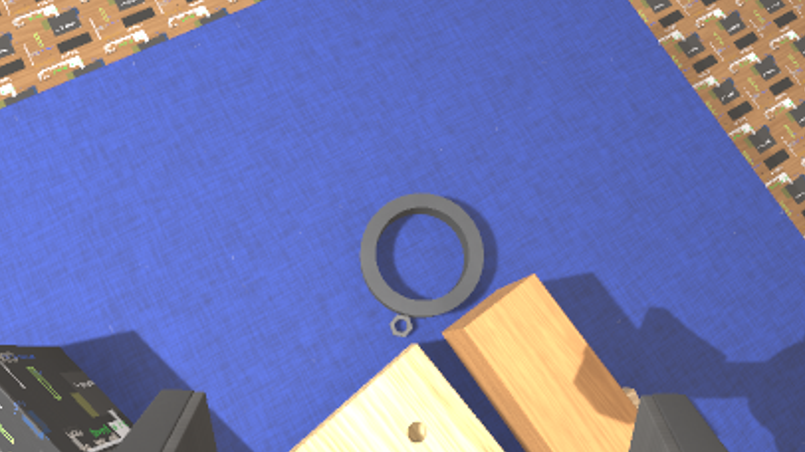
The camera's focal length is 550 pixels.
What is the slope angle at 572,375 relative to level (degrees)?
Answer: 0
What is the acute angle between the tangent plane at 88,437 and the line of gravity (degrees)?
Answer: 0
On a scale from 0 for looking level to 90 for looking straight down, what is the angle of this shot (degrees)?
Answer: 77
